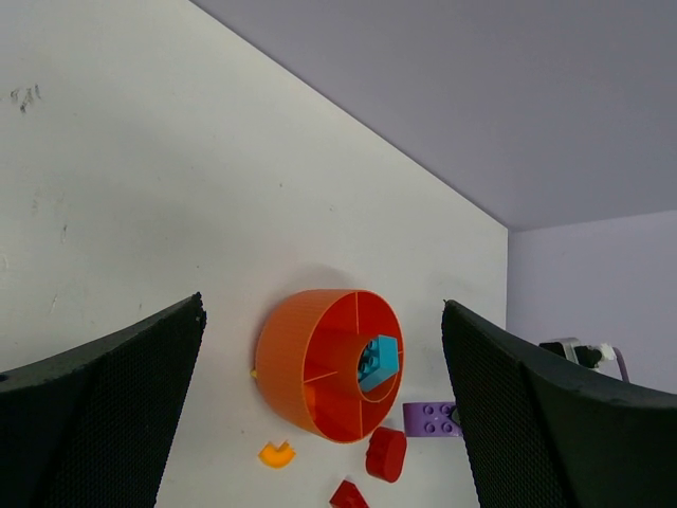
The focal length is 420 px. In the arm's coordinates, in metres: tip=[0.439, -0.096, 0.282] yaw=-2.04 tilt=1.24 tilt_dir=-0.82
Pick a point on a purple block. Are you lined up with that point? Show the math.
Purple block: pixel (426, 418)
Where the gripper would land if lowered vertically: (101, 325)
Gap right in the picture ≈ 0.258 m
Gap up in the picture ≈ -0.082 m
Picture right, in the arm's axes = (cos(yaw), sin(yaw)) = (cos(-2.04), sin(-2.04)) = (-0.452, -0.892)
Picture up, in the arm's axes = (-sin(yaw), cos(yaw)) = (0.892, -0.452)
Move = gap right · picture right + gap up · picture up = 0.258 · (-0.452, -0.892) + (-0.082) · (0.892, -0.452) = (-0.190, -0.193) m
New position = tip + move = (0.439, -0.096) + (-0.190, -0.193) = (0.249, -0.289) m
Length of the move = √((-0.190)² + (-0.193)²) = 0.271 m
Lined up (within 0.02 m)? 0.271 ≥ 0.02, so no
